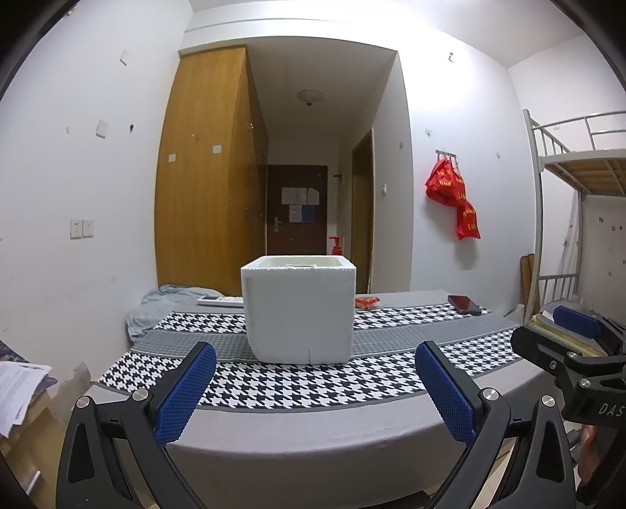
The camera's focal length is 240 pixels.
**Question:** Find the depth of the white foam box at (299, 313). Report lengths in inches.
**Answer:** 14.2 inches

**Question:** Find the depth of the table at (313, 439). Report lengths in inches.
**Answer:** 8.7 inches

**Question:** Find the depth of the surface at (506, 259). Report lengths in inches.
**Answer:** 66.4 inches

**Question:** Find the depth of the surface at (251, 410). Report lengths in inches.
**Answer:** 10.4 inches

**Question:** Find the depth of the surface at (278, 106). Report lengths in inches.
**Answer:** 100.9 inches

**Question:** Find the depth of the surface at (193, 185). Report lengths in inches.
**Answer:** 56.7 inches

